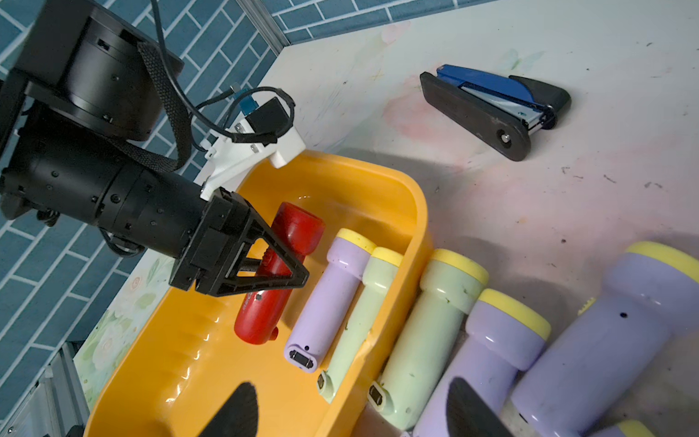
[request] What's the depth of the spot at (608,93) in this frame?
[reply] 0.29 m
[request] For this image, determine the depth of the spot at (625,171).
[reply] 0.25 m
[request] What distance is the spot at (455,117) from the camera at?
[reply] 0.35 m
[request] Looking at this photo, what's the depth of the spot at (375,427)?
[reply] 0.24 m
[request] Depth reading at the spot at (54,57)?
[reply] 0.17 m
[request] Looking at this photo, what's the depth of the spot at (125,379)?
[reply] 0.32 m
